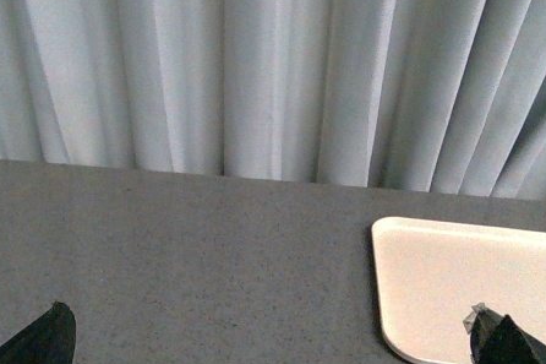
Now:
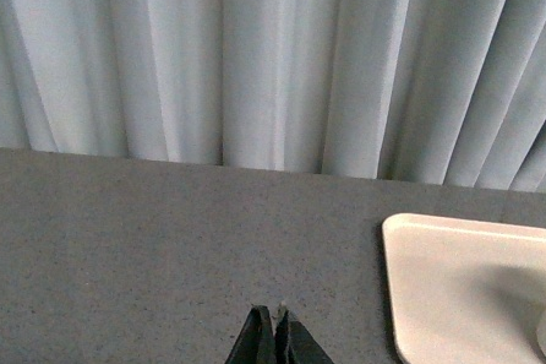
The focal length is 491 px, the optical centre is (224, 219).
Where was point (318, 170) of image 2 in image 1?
[313, 180]
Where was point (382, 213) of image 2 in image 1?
[372, 218]
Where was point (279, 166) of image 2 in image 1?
[277, 175]
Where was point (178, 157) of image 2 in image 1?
[182, 168]
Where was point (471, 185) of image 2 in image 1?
[455, 192]
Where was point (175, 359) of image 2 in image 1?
[183, 344]
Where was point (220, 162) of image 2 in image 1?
[222, 172]
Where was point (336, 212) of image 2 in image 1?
[329, 216]
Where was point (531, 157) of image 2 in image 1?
[509, 166]
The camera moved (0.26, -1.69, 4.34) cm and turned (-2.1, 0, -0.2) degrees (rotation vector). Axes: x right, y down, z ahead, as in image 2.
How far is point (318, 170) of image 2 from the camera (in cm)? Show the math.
In image 1: (313, 180)
Lens distortion: small
Corrected for the turn = (313, 180) rotated by (2.1, 0, 0.2) degrees = (313, 162)
Disparity in y = 162 − 170 = -8 px, too small to triangulate
Estimated depth ≈ 66.6 cm
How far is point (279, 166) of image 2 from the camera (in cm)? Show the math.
In image 1: (277, 175)
Lens distortion: small
Corrected for the turn = (277, 175) rotated by (2.1, 0, 0.2) degrees = (277, 157)
Disparity in y = 157 − 166 = -9 px, too small to triangulate
Estimated depth ≈ 64.9 cm
